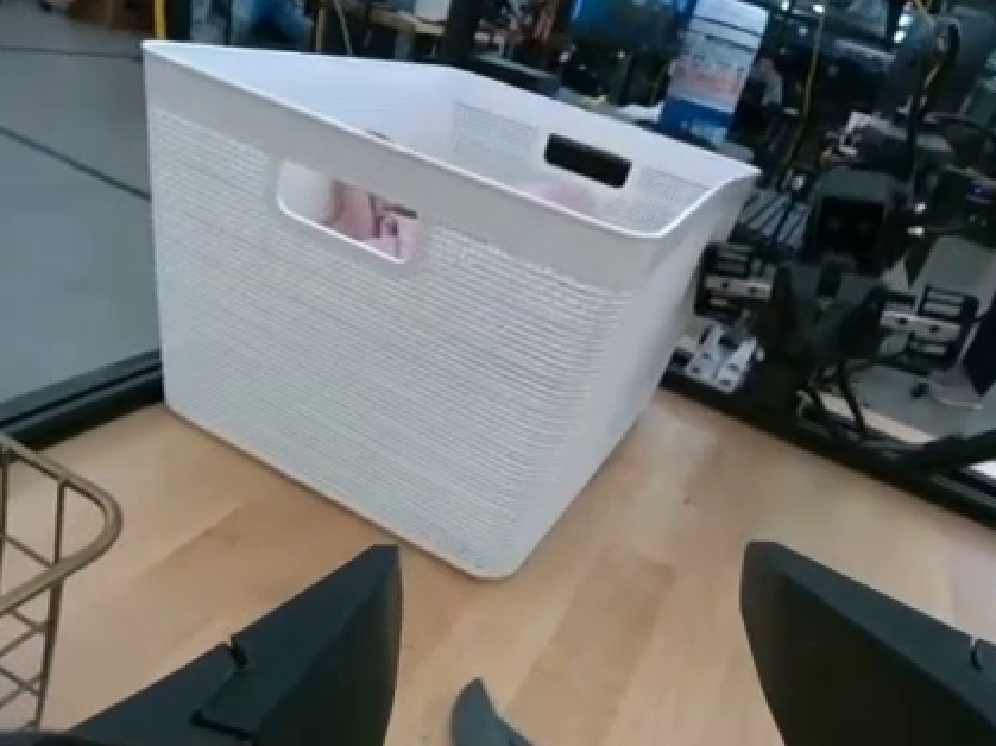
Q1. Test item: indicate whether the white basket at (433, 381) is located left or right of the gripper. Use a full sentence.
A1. Relative to the end effector, the white basket at (433, 381) falls on the left.

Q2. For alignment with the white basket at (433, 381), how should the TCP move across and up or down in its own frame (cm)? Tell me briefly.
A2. Shift 4.2 cm left and 5.2 cm down.

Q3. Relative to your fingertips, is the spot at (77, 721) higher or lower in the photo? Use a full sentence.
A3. The spot at (77, 721) is lower in the photo.

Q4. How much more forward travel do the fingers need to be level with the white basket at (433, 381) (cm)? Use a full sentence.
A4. Depth-wise, along the approach, the white basket at (433, 381) lies in front of the fingers by 27.7 cm.

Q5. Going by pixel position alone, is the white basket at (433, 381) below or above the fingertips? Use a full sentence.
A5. The white basket at (433, 381) appears above the fingertips in the photo.

